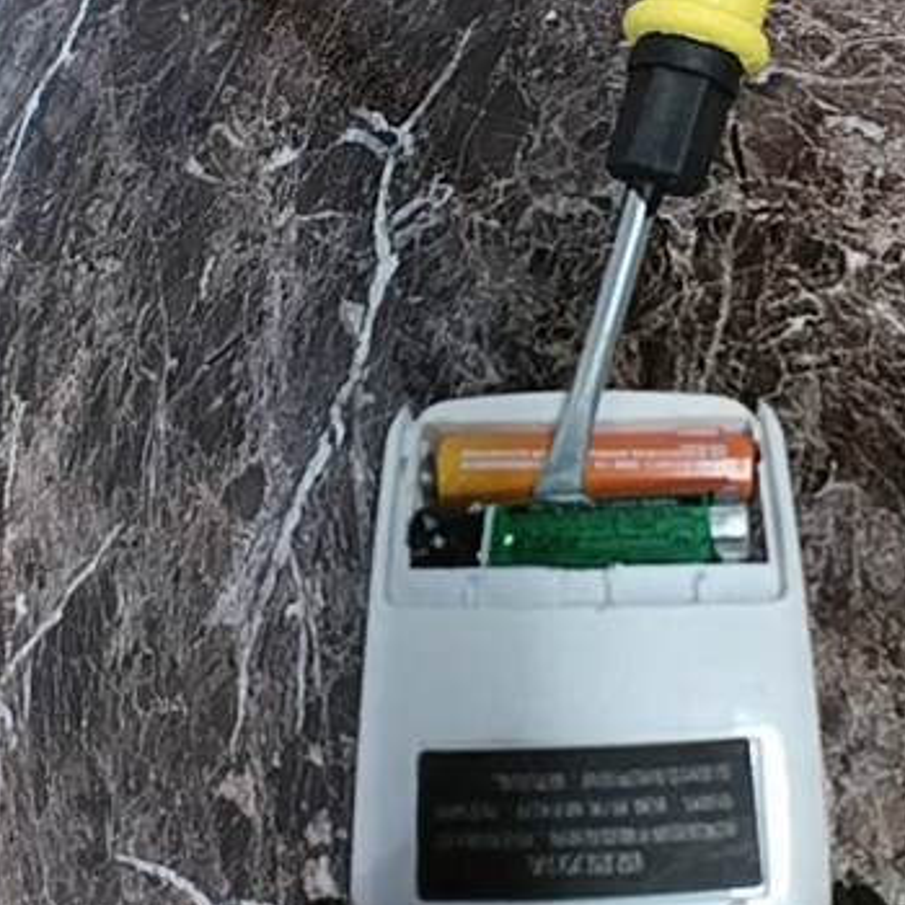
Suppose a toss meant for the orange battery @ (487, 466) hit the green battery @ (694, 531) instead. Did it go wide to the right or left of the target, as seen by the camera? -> right
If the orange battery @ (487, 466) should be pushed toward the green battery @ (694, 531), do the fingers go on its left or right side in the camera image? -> left
